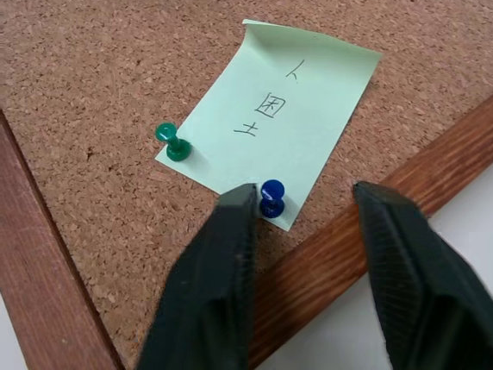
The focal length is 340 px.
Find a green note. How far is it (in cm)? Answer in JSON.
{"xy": [276, 120], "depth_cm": 12.2}
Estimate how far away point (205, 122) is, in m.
0.121
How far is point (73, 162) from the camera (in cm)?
11.3
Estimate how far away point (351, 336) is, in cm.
10.0
